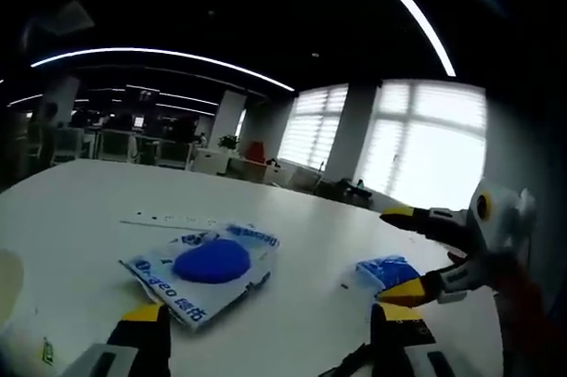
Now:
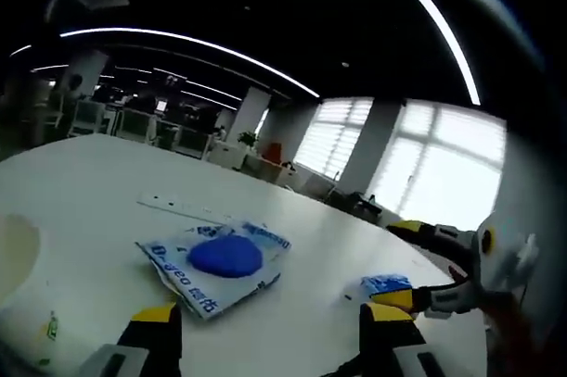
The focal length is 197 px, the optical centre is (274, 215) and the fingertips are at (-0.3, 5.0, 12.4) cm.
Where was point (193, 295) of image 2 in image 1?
[180, 306]
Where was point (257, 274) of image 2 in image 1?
[246, 276]
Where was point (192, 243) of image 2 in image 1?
[177, 253]
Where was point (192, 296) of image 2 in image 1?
[179, 307]
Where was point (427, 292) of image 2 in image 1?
[436, 275]
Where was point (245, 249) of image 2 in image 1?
[232, 252]
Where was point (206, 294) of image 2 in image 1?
[193, 303]
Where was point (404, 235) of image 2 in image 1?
[398, 223]
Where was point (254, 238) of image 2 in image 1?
[240, 239]
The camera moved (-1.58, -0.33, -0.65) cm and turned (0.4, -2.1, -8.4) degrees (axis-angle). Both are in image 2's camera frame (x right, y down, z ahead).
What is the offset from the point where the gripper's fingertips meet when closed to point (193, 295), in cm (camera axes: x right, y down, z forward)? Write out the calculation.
Same point in image 1: (180, 306)
Lens distortion: too large to triangulate
Estimated depth: about 15.6 cm
Right of the camera: about -7.3 cm
Down from the camera: about 7.2 cm
Offset = (right, down, depth) - fingertips = (-7.3, 7.2, 15.6) - (-0.3, 5.0, 12.4) = (-7.0, 2.2, 3.2) cm
Between the fingers? no
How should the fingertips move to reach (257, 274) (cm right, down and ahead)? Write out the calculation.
Same point in image 1: (246, 276)
Lens distortion: too large to triangulate
Estimated depth: about 23.4 cm
Right of the camera: about -2.1 cm
Down from the camera: about 7.2 cm
Offset = (right, down, depth) - fingertips = (-2.1, 7.2, 23.4) - (-0.3, 5.0, 12.4) = (-1.8, 2.2, 11.0) cm
Between the fingers? no
